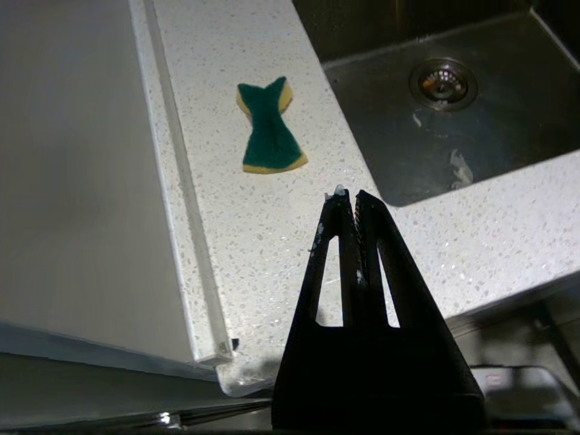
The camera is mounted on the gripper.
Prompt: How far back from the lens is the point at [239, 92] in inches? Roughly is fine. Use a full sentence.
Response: In camera coordinates, the point at [239, 92] has a depth of 14 in.

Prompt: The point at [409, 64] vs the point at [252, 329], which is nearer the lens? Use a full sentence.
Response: Measured from the camera, the closer of the point at [409, 64] and the point at [252, 329] is the point at [252, 329].

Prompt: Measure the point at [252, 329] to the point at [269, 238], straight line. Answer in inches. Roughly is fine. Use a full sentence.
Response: In the real scene, the point at [252, 329] and the point at [269, 238] are separated by 3 in, point to point.

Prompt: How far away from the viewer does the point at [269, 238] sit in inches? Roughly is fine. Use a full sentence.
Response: In camera coordinates, the point at [269, 238] has a depth of 12 in.

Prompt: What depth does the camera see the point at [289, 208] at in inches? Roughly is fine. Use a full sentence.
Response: The picture puts the point at [289, 208] at a depth of 12 in.

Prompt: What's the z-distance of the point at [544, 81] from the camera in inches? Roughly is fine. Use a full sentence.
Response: The depth of the point at [544, 81] is 25 in.

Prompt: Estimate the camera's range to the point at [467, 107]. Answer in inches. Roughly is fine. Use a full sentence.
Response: The distance between the camera and the point at [467, 107] comes out to 25 in.

